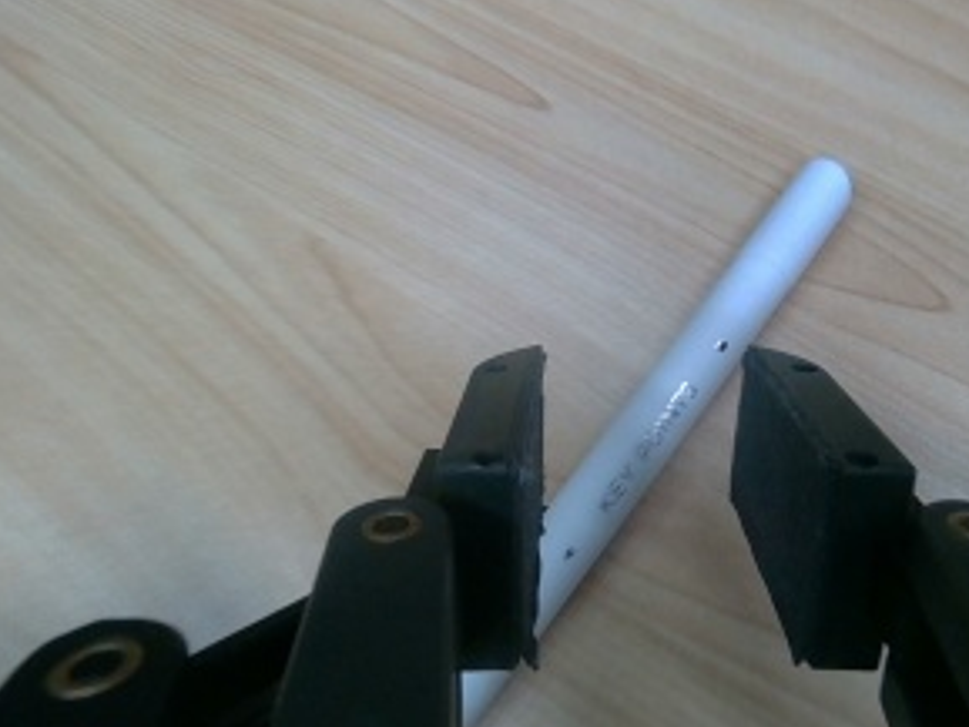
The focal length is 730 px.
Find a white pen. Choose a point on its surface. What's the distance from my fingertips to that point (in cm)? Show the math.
Where the fingertips would meet: pixel (626, 420), depth ≈ 11.2 cm
White pen: pixel (642, 437), depth ≈ 13.3 cm
Forward = object depth - fingertip depth = 13.3 - 11.2 = 2.1 cm
Right of the fingertips ≈ 0.5 cm
Down from the fingertips ≈ 0.4 cm
Distance = √(forward² + right² + down²) = √(2.1² + 0.5² + 0.4²) = 2.2 cm
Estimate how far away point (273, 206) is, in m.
0.17
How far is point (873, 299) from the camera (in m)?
0.15
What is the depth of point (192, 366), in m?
0.16
